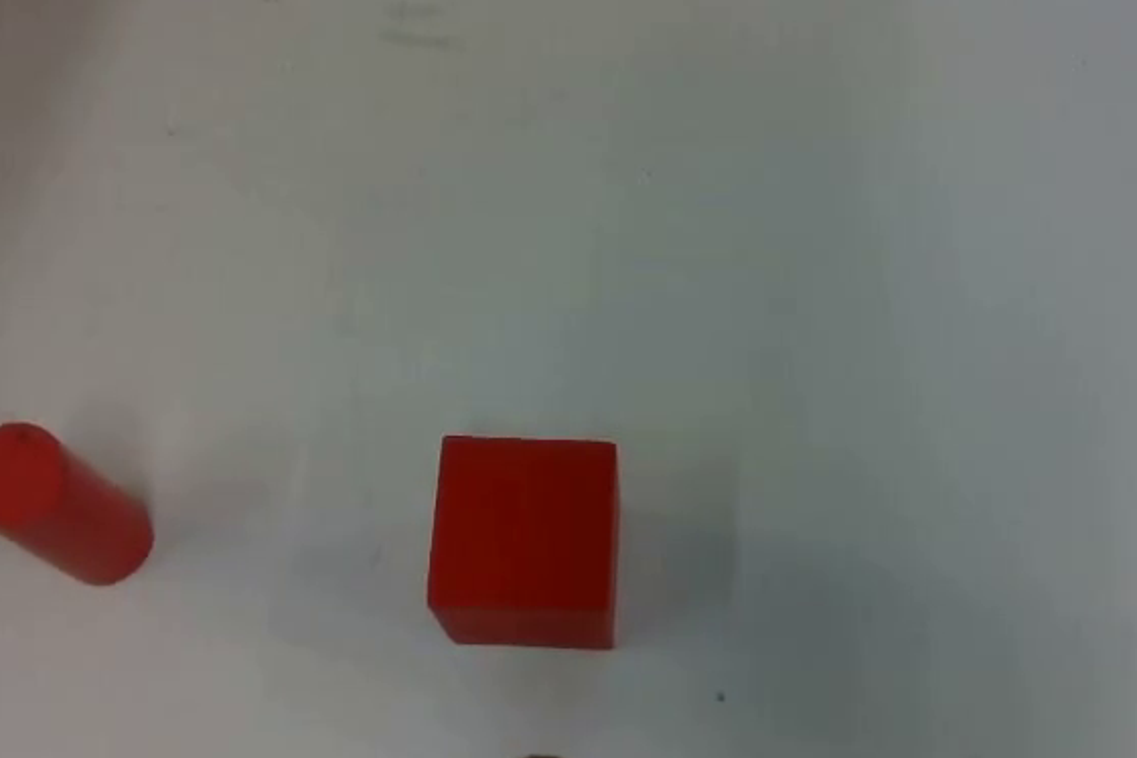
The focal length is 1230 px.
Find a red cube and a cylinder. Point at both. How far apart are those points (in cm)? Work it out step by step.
Red cube: pixel (523, 544), depth: about 32.3 cm
Cylinder: pixel (65, 513), depth: about 32.6 cm
Gap across the image: about 12.0 cm
Depth gap = 32.6 - 32.3 = 0.3 cm
Straight-line distance = sqrt(gap across the image^2 + depth gap^2) = sqrt(12.0^2 + 0.3^2) = 12.0 cm
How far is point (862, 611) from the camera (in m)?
0.370
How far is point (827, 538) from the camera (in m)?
0.378
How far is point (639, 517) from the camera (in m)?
0.380
